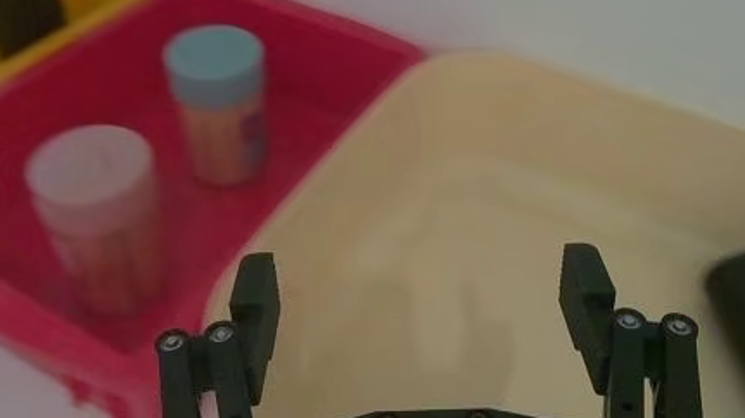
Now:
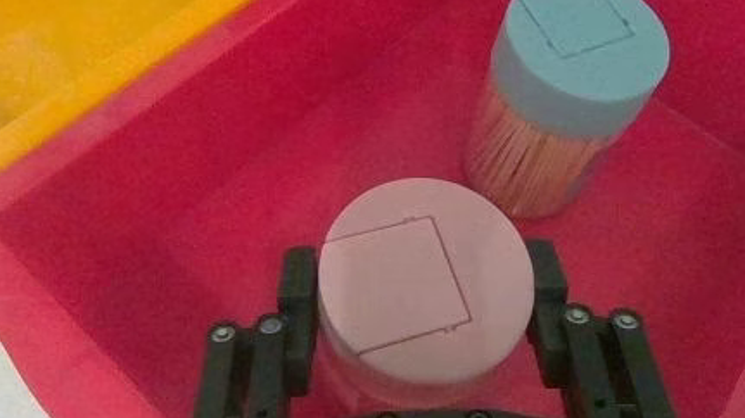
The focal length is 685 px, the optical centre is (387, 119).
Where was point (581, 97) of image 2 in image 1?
[208, 79]
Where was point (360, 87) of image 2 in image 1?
hidden
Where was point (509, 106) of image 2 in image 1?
[183, 100]
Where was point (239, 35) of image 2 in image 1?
[15, 88]
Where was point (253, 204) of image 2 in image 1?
hidden
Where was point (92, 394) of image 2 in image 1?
out of view
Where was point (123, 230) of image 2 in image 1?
out of view
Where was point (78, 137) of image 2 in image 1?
out of view
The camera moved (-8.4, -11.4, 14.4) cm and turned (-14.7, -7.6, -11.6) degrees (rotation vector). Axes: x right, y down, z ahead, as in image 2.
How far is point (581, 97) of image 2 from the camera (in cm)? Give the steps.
Match in image 1: (208, 79)
Lens distortion: small
Without the rotation = (208, 79) rotated by (14.7, 7.6, 11.6) degrees = (325, -128)
Disparity in x = 325 - 581 = -256 px
Pixels from centre = 325 - 387 = -62 px
Depth = (focal length * move right - pixels from centre * move ahead) / disparity = (685 * (-8.4) - (-62) * 14.4) / (-256) = (-5754 - (-892.8)) / (-256) = -4861.2 / (-256) = 19.0 cm
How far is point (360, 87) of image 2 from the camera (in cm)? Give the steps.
Match in image 1: hidden, so can't triangulate
Estimated depth: about 28.1 cm
